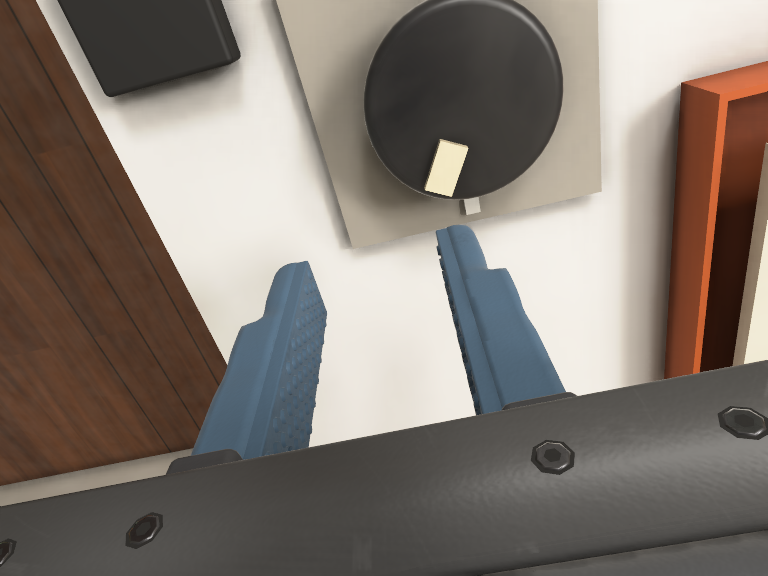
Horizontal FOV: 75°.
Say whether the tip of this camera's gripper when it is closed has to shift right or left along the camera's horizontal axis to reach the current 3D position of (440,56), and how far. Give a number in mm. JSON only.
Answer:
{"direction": "right", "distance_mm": 20}

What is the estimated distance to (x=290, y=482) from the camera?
0.208 feet

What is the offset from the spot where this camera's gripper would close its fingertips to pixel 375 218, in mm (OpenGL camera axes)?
(-2, 26, -67)

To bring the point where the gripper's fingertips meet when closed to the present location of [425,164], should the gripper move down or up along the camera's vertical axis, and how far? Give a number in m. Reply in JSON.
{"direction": "up", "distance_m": 0.039}

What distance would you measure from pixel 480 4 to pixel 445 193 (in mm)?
60

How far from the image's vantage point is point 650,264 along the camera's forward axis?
0.24m

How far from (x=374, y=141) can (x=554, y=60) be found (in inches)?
2.51

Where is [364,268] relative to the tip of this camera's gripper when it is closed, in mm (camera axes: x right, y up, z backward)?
(-8, 5, -88)

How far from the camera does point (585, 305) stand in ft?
0.84

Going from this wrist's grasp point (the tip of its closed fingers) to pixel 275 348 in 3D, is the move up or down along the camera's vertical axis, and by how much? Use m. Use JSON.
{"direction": "down", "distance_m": 0.018}

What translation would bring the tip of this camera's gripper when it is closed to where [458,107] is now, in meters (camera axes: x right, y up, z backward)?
(0.027, 0.056, -0.016)

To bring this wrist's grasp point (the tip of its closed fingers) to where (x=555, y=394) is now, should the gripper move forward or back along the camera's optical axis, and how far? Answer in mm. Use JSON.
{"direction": "back", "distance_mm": 73}

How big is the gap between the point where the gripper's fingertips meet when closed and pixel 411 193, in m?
0.07

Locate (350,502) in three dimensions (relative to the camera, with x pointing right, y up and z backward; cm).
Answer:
(-0.4, -2.5, -5.9)

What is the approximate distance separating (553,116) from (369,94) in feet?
0.21

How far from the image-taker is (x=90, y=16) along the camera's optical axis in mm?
170

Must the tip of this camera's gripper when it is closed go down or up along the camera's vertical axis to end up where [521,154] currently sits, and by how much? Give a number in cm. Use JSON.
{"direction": "up", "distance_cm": 4.3}

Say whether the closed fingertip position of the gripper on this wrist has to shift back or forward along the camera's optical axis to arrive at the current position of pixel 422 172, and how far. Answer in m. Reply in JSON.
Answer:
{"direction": "forward", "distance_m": 0.028}

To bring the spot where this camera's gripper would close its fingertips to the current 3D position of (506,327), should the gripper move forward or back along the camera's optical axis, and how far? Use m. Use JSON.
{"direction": "back", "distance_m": 0.054}

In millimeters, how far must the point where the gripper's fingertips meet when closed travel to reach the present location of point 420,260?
89
